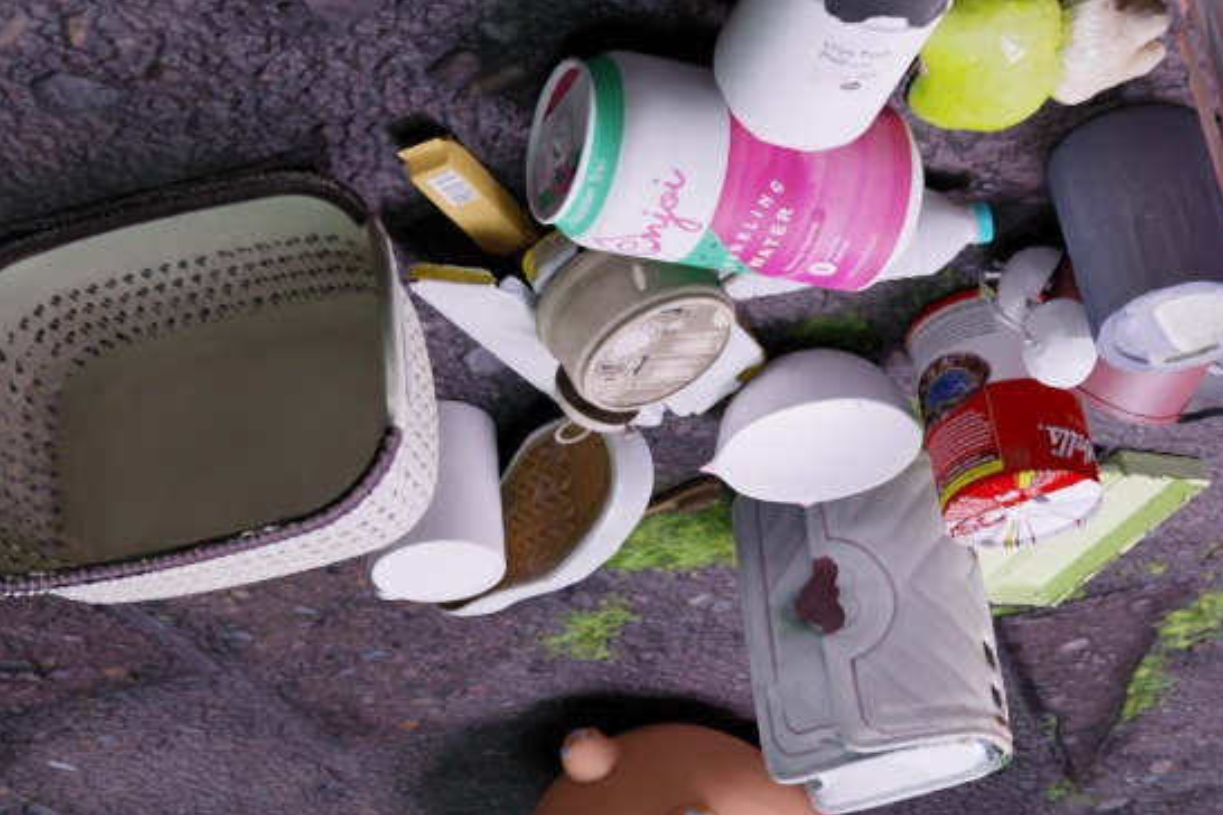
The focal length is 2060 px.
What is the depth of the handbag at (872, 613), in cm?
122.4
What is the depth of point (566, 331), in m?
1.038
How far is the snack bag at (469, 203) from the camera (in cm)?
98.1
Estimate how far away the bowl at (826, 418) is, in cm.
115.6
